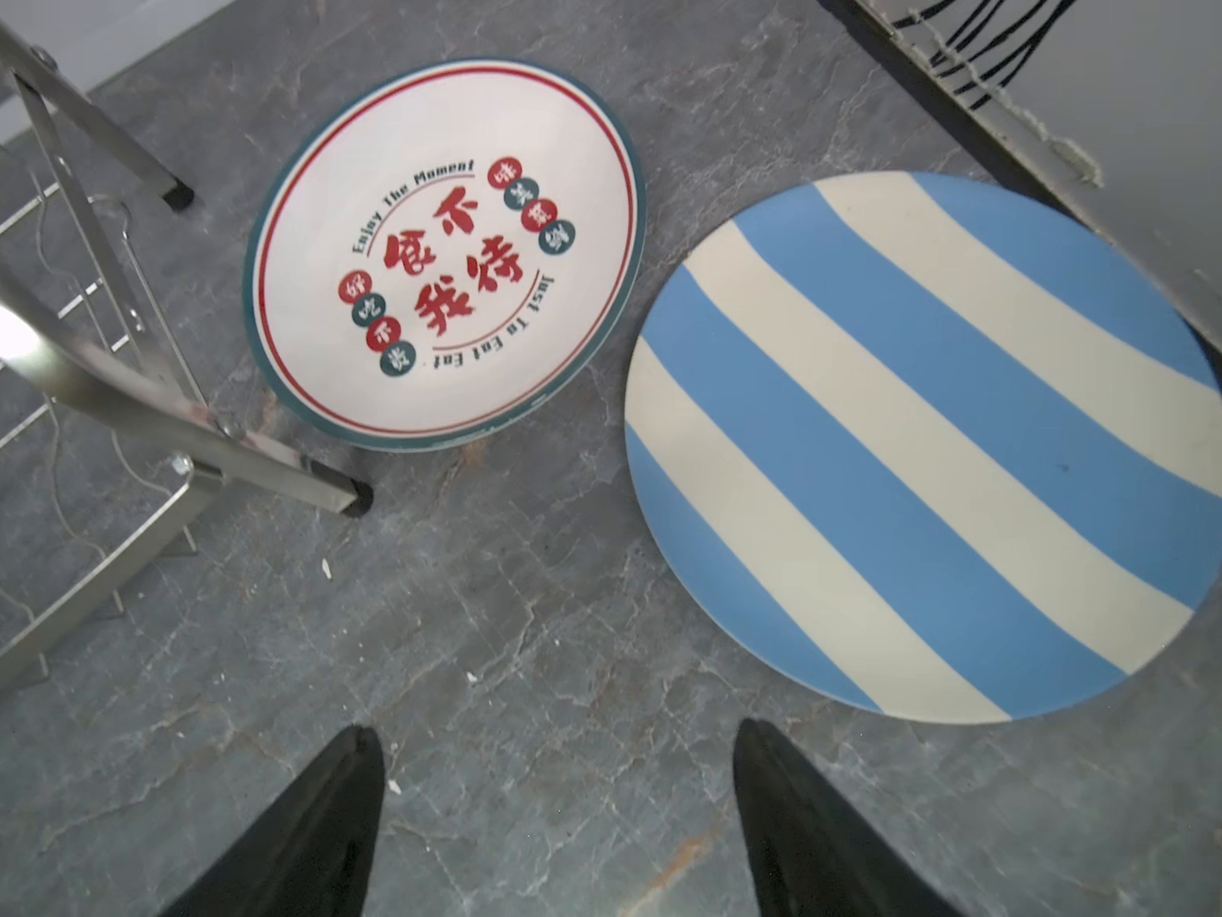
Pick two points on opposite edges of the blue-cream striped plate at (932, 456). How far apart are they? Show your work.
Real size ≈ 20.2 cm
Opposite edges: (835, 697), (1026, 198)
Size in the image = sqrt((1026 - 835)^2 + (697 - 198)^2) = 534 px
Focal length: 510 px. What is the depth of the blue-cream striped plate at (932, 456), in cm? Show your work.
Distance = focal length * real size / size in the image = 510 * 20.2 / 534 = 19.3 cm
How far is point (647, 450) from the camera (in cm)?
20.9
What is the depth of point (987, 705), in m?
0.165
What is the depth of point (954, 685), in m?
0.170
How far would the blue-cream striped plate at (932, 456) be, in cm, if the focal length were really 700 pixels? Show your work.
Distance = focal length * real size / size in the image = 700 * 20.2 / 534 = 26.5 cm
